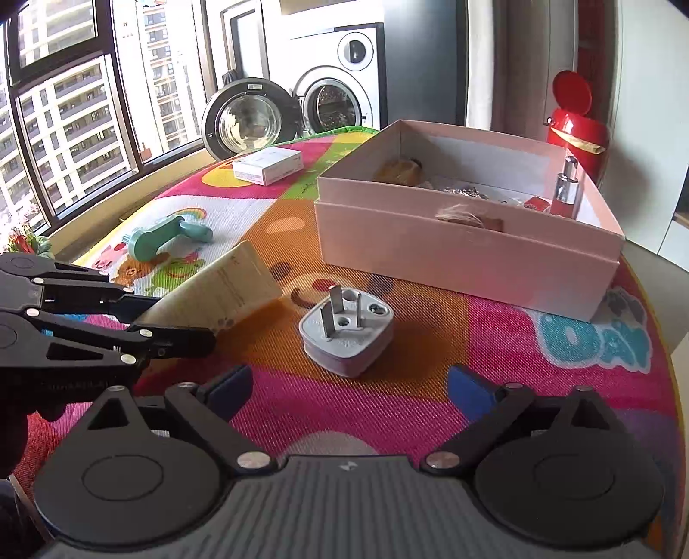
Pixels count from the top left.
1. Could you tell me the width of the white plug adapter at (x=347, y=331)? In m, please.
0.048 m
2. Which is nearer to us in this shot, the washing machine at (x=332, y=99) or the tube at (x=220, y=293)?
the tube
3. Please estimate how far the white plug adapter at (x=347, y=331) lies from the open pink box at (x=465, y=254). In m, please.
0.086 m
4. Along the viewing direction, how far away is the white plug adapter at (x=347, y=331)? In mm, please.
159 mm
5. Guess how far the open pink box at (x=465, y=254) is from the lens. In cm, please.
18.3 cm
